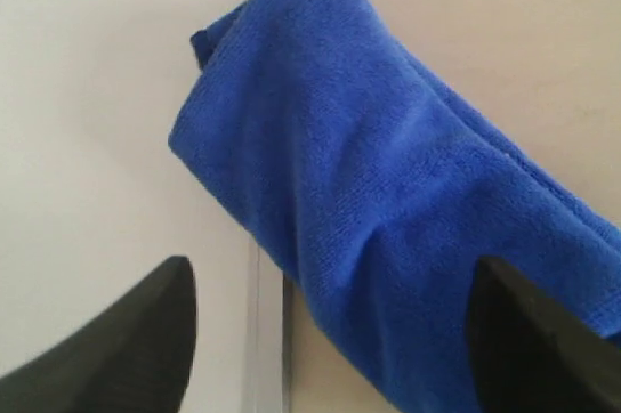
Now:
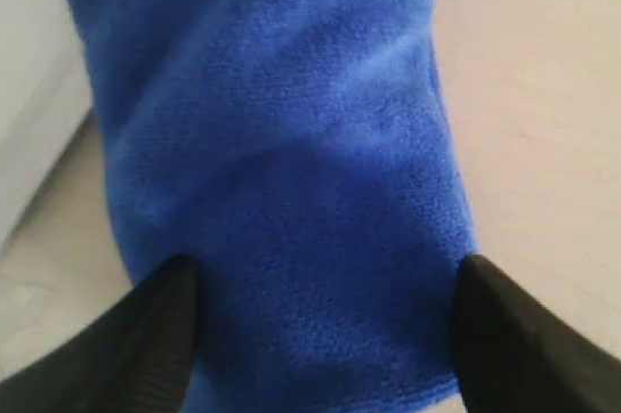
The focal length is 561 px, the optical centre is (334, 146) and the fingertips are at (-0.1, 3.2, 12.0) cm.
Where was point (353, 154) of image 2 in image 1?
[431, 200]
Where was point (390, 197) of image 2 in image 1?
[474, 213]
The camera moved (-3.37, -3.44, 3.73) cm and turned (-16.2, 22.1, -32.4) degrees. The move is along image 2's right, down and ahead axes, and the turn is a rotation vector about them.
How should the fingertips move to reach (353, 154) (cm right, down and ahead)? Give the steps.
Match in image 1: (431, 200)
Lens distortion: small
Without the rotation = (431, 200) rotated by (16.2, -22.1, 32.4) degrees = (222, 29)
Parallax in x = 222 - 353 = -131 px
Pixels from centre = 222 - 334 = -112 px
Depth = (focal length × move right - pixels from centre × move ahead) / parallax = (561 × (-3.37) - (-112) × 3.73) / (-131) = (-1890.57 - (-417.76)) / (-131) = -1472.81 / (-131) = 11.2 cm
Right of the camera = (x - centre x) × depth / focal length = (353 - 334) × 11.2 / 561 = 0.4 cm
Down from the camera = (y - centre y) × depth / focal length = (154 - 146) × 11.2 / 561 = 0.2 cm
From the fingertips = (right, down, depth) - fingertips = (0.4, 0.2, 11.2) - (-0.1, 3.2, 12.0) = (0.5, -3.0, -0.8) cm
Between the fingers? no
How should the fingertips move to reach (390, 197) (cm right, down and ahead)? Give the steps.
Match in image 1: (474, 213)
Lens distortion: small
Without the rotation = (474, 213) rotated by (16.2, -22.1, 32.4) degrees = (252, 63)
Parallax in x = 252 - 390 = -138 px
Pixels from centre = 252 - 334 = -82 px
Depth = (focal length × move right - pixels from centre × move ahead) / parallax = (561 × (-3.37) - (-82) × 3.73) / (-138) = (-1890.57 - (-305.86)) / (-138) = -1584.71 / (-138) = 11.5 cm
Right of the camera = (x - centre x) × depth / focal length = (390 - 334) × 11.5 / 561 = 1.1 cm
Down from the camera = (y - centre y) × depth / focal length = (197 - 146) × 11.5 / 561 = 1.0 cm
From the fingertips = (right, down, depth) - fingertips = (1.1, 1.0, 11.5) - (-0.1, 3.2, 12.0) = (1.2, -2.2, -0.5) cm
Between the fingers? no
